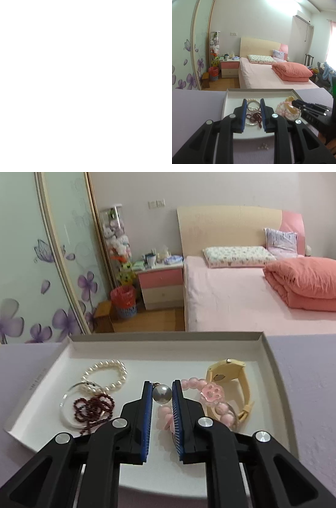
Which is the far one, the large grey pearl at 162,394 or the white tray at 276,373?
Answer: white tray
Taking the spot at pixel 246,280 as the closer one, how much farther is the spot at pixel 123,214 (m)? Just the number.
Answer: 0.428
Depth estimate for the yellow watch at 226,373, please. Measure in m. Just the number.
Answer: 0.207
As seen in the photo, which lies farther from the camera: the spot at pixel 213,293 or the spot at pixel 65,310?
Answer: spot at pixel 65,310
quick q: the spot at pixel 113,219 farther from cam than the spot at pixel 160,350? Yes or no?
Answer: Yes
